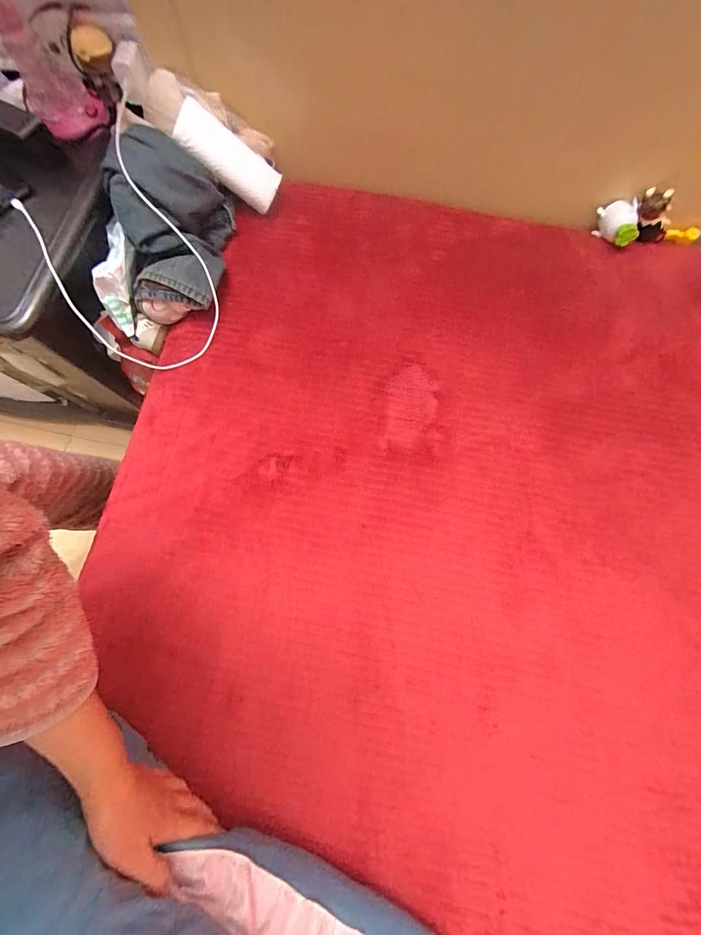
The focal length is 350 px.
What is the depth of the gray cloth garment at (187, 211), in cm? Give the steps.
Opposite edges: (150, 126), (198, 309)
Actual size ~ 31.7 cm
Size in the image = sqrt((198 - 150)**2 + (309 - 126)**2) = 189 px
Depth = focal length * actual size / size in the image = 350 * 31.7 / 189 = 58.7 cm
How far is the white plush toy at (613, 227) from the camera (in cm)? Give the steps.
Opposite edges: (618, 199), (619, 248)
Actual size ~ 9.6 cm
Size in the image = sqrt((619 - 618)**2 + (248 - 199)**2) = 49 px
Depth = focal length * actual size / size in the image = 350 * 9.6 / 49 = 68.6 cm
